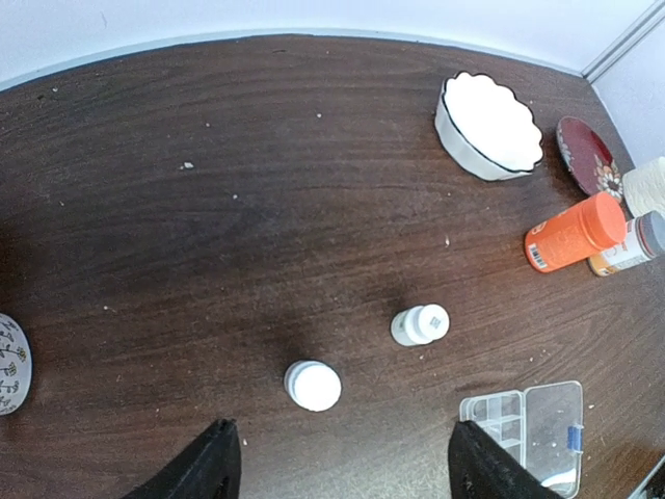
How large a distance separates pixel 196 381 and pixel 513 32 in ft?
2.127

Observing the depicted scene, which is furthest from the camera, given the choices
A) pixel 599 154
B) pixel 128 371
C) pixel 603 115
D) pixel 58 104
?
pixel 603 115

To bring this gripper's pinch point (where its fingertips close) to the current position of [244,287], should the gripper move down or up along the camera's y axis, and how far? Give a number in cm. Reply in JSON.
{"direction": "up", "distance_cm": 3.2}

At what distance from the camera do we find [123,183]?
10.45 inches

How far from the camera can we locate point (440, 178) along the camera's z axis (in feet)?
1.137

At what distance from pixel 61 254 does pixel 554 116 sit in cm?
65.0

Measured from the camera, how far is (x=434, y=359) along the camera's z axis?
290 millimetres

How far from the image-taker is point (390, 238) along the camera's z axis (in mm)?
312

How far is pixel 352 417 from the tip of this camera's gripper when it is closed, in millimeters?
181

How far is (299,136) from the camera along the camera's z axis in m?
0.321

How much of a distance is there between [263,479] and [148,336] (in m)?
0.142

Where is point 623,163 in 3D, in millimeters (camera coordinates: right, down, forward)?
(517, -177, 481)

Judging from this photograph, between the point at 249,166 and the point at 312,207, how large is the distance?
2.68 inches

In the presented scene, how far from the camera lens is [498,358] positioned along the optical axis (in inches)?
12.00

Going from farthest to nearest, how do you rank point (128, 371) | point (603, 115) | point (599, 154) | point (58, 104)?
1. point (603, 115)
2. point (599, 154)
3. point (58, 104)
4. point (128, 371)

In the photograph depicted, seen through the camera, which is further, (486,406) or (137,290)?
(486,406)

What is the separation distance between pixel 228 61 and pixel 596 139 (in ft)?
1.812

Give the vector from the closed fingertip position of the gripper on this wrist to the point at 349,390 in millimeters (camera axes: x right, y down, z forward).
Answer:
(5, 50, 172)

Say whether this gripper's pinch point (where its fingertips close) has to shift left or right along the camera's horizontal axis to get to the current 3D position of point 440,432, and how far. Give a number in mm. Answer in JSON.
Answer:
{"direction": "right", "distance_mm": 84}

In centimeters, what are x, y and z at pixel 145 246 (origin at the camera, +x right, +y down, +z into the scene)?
(-16.1, -1.1, 25.7)

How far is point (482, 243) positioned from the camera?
33.6cm

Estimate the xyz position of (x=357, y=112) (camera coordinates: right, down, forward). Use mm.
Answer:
(17, -155, 346)

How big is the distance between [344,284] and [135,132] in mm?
246

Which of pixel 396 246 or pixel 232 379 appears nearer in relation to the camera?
pixel 232 379

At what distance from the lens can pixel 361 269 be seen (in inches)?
11.67

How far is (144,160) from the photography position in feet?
0.906

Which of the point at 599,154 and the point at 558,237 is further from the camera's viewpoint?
the point at 599,154
